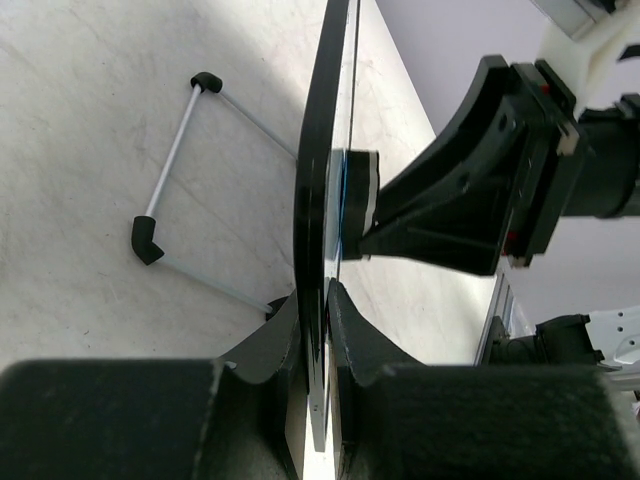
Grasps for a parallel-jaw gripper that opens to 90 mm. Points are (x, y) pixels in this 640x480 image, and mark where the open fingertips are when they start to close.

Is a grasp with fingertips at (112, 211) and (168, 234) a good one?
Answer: Yes

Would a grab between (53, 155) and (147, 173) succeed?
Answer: No

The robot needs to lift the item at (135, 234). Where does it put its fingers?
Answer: [[95, 226], [179, 228]]

